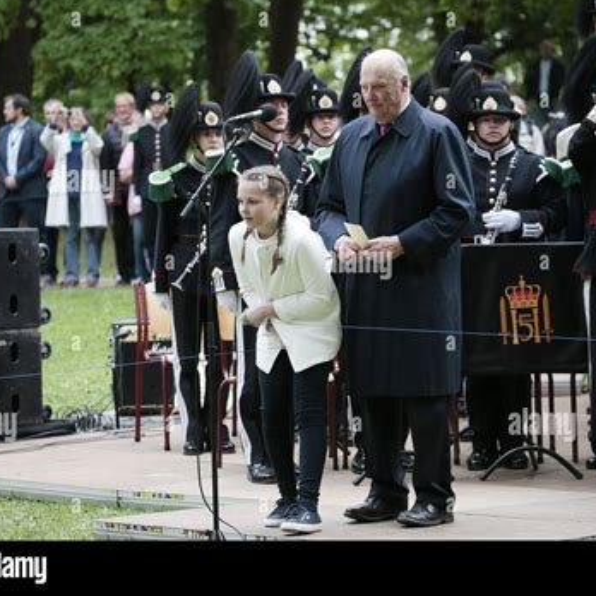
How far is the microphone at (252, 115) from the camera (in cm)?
1436.3
